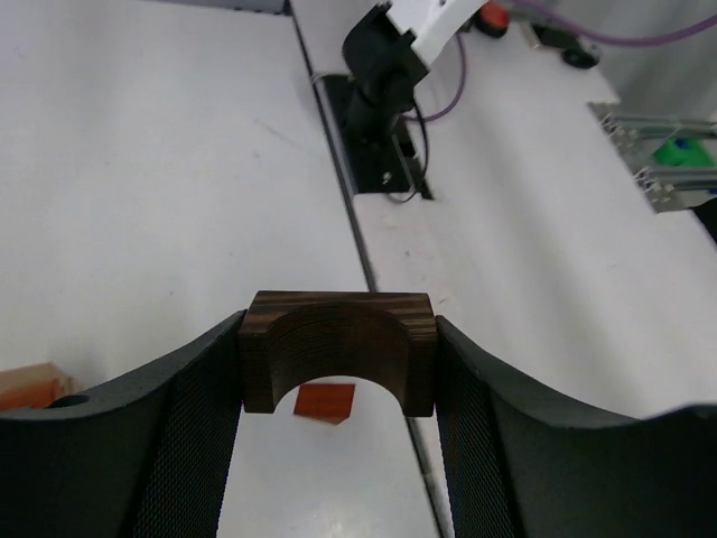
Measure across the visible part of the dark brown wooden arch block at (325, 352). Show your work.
Physical size ≈ 5.8 cm
Edge pixels: (239, 351), (433, 355)
Size in pixels = √((433 − 239)² + (355 − 351)²) = 194 px
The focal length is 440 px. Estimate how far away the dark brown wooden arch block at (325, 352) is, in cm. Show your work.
Depth = focal length × physical size / size in pixels = 440 × 5.8 / 194 = 13.2 cm
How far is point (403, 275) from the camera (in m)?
0.488
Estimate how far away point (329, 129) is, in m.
0.558
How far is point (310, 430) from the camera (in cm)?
38.8
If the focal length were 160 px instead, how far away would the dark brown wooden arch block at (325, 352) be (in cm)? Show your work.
Depth = focal length × physical size / size in pixels = 160 × 5.8 / 194 = 4.8 cm
